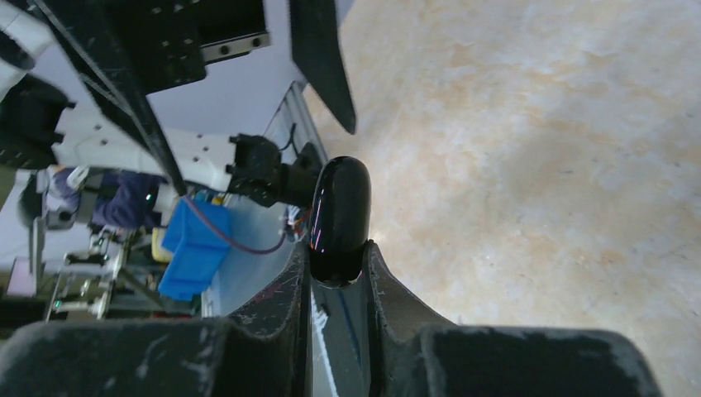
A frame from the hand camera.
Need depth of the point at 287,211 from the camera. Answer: 650mm
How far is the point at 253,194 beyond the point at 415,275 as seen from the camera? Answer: 125mm
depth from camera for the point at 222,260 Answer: 880mm
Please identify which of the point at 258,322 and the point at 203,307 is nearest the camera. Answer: the point at 258,322
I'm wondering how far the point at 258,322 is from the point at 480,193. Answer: 305mm
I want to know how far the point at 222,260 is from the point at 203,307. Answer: 154mm
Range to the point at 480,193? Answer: 341mm
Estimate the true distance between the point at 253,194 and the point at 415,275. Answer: 258mm
